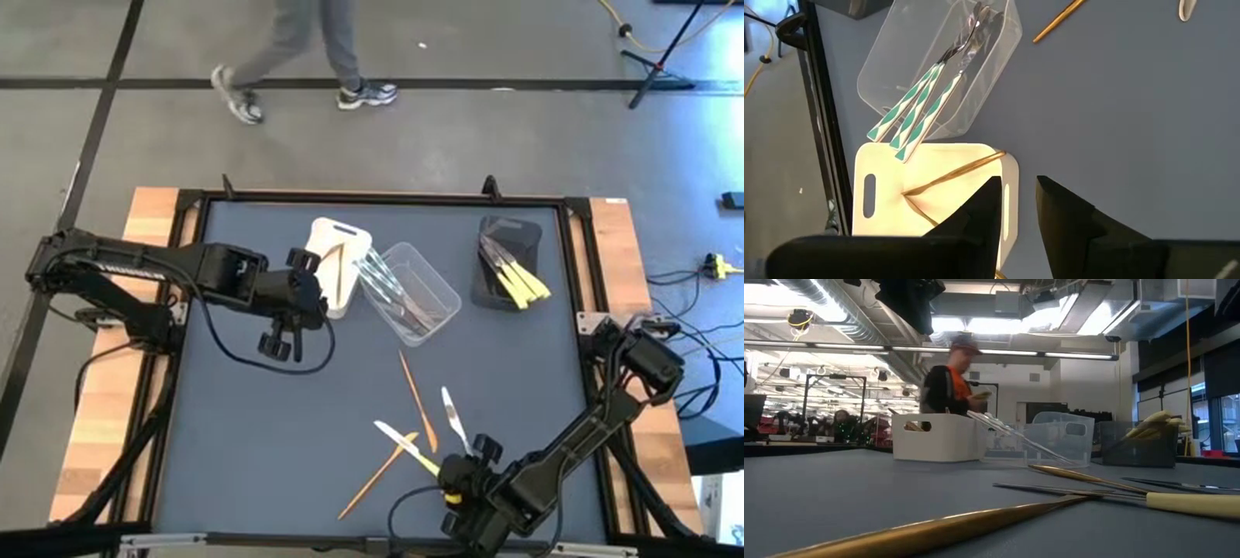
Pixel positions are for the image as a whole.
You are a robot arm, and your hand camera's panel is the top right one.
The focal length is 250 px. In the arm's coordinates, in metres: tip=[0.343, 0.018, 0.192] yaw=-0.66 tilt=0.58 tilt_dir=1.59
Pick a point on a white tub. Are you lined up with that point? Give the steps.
White tub: pixel (884, 186)
Spot straight below the gripper: (1068, 173)
Error right in the image ≈ -0.239 m
Error up in the image ≈ -0.018 m
Image right, in the arm's axes = (cos(yaw), sin(yaw)) = (cos(-0.66), sin(-0.66)) = (0.790, -0.613)
Image up, in the arm's axes = (-sin(yaw), cos(yaw)) = (0.613, 0.790)
Move = error right × image right + error up × image up = -0.239 × (0.790, -0.613) + (-0.018) × (0.613, 0.790) = (-0.200, 0.132) m
Goal = tip + move = (0.343, 0.018) + (-0.200, 0.132) = (0.143, 0.150) m
Distance to move = √((-0.200)² + 0.132²) = 0.240 m
Lined up (within 0.02 m)? 0.240 ≥ 0.02, so no
